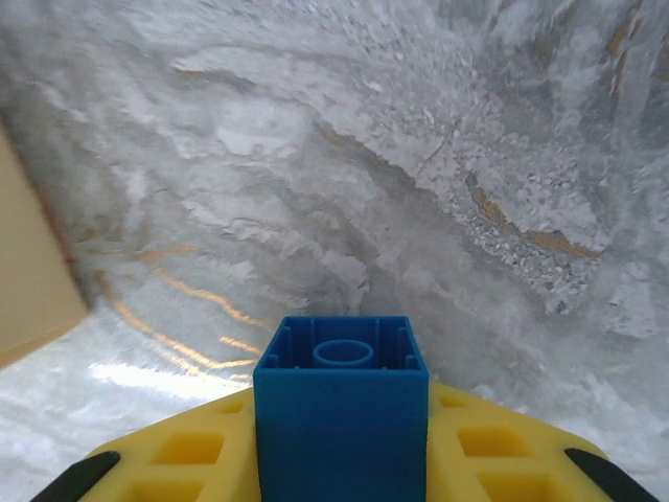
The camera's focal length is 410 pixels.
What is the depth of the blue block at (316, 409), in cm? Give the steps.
Real span: about 3.0 cm
Edges: (255, 409), (427, 409)
Span in pixels = 427 - 255 = 172 px
Depth = focal length * real span / span in pixels = 410 * 3.0 / 172 = 7.2 cm
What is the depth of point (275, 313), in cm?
11.2
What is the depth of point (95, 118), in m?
0.108
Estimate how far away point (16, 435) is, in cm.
12.2
